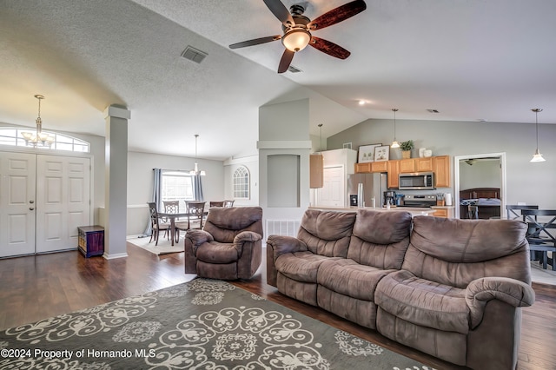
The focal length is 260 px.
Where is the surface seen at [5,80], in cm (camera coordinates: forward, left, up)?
(370, 386, 149)

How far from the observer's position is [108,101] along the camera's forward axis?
15.1 feet

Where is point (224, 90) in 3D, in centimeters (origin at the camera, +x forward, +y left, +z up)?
(474, 97, 172)

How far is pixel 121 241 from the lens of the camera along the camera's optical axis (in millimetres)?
4914

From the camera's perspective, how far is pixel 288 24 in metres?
2.22

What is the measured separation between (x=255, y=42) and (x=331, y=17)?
747 millimetres

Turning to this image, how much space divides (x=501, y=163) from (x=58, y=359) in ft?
25.7

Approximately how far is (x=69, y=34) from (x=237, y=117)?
3.41 meters

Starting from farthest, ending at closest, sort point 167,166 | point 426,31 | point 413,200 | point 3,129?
point 167,166, point 413,200, point 3,129, point 426,31

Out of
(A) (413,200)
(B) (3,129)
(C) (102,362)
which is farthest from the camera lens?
(A) (413,200)

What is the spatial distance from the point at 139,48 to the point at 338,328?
403 cm

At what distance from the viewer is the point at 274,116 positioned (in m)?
5.59

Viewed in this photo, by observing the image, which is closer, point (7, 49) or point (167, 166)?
point (7, 49)

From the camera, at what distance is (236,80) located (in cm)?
446

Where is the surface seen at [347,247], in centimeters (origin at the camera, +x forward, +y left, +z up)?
(310, -83, -74)

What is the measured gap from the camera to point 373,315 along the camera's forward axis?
224 cm

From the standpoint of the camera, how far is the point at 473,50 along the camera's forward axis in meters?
2.48

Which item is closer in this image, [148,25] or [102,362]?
[102,362]

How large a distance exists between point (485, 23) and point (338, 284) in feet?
8.23

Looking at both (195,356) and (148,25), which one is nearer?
(195,356)

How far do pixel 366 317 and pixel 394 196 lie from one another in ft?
18.3

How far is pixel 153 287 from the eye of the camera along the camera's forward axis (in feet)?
10.9

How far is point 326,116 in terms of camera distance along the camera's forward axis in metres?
6.86
